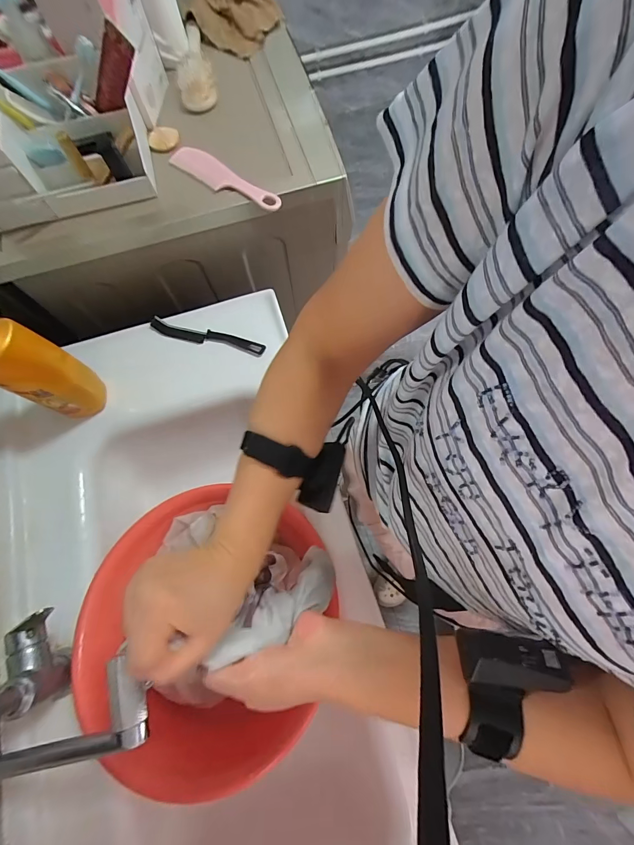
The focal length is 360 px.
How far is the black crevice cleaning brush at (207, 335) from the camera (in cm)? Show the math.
Edge pixels: (150, 324), (264, 351)
Real size parallel to the image plane ≈ 20.6 cm
Size in pixels = sqrt((264 - 150)^2 + (351 - 324)^2) = 117 px
Depth = focal length * real size / size in pixels = 360 * 20.6 / 117 = 63.4 cm
